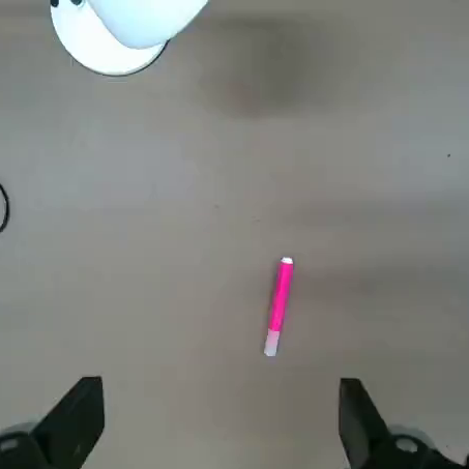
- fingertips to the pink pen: 369 mm
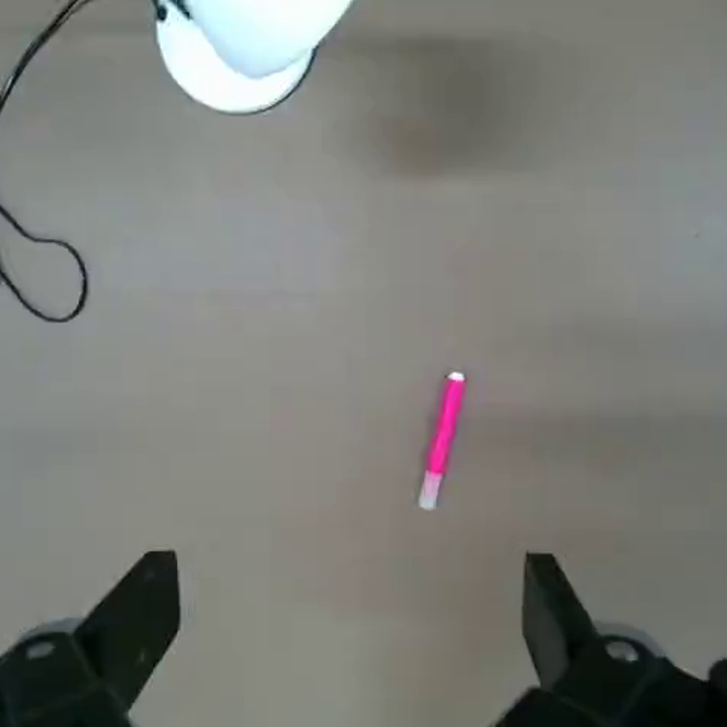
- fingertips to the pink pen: 394 mm
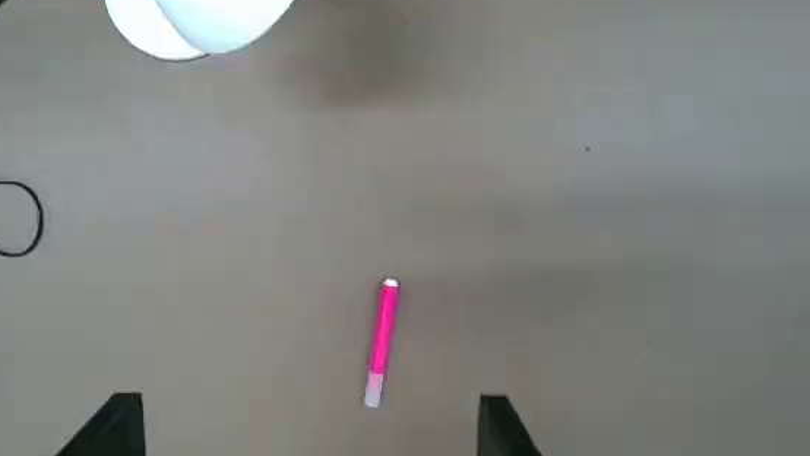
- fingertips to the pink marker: 429 mm
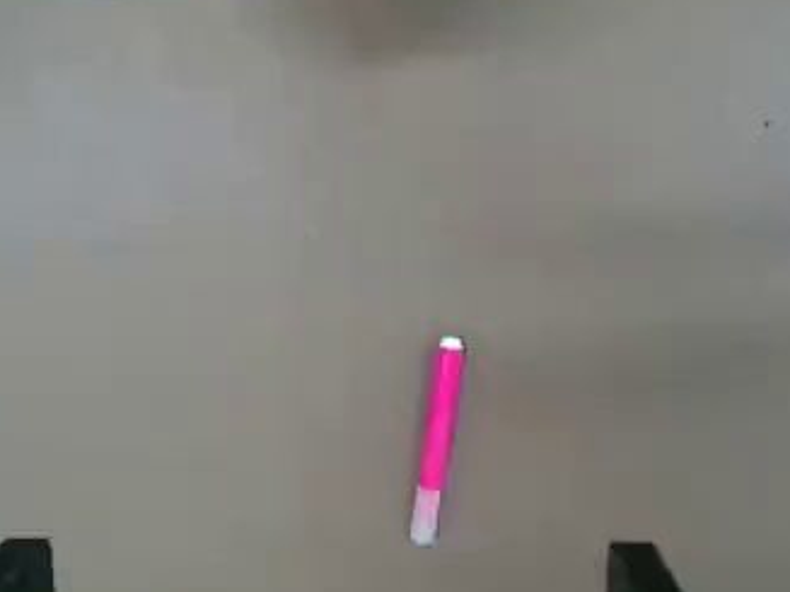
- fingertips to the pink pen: 442 mm
